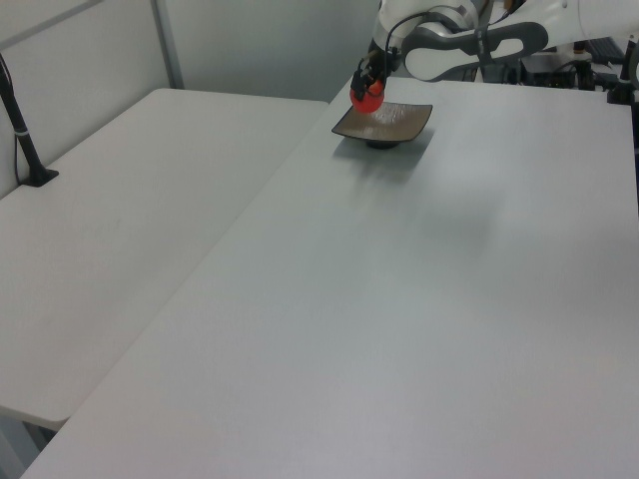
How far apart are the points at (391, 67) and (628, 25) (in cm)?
47.6
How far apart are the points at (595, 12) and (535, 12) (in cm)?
9.0
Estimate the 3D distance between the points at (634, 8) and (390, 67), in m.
0.492
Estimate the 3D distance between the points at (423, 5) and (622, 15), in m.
0.343
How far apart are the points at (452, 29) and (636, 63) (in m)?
0.321
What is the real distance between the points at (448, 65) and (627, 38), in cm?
28.2
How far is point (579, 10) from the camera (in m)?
0.944
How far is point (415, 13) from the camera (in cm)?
112.8
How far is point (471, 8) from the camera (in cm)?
112.7
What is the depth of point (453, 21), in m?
1.097
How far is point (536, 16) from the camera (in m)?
0.975
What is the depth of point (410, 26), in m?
1.165
